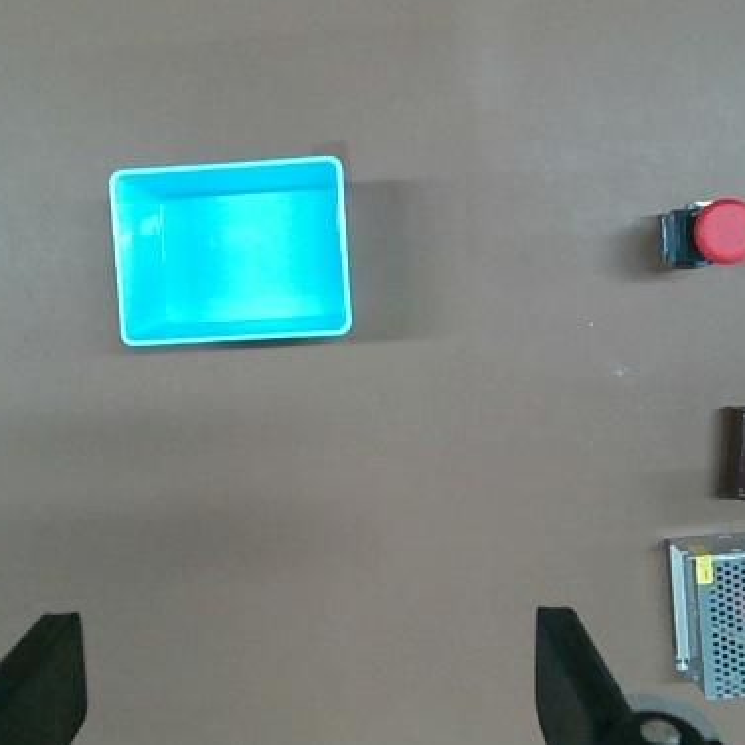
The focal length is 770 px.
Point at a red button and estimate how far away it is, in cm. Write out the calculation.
Position in the image: (726, 226)
Endpoints: (728, 198), (728, 263)
Apparent span = 263 − 198 = 65 px
Actual span ≈ 3.9 cm
Depth = focal length × actual span / apparent span = 770 × 3.9 / 65 = 46.2 cm
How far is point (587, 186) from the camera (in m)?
0.527
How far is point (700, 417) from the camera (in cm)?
53.6
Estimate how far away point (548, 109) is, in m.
0.524
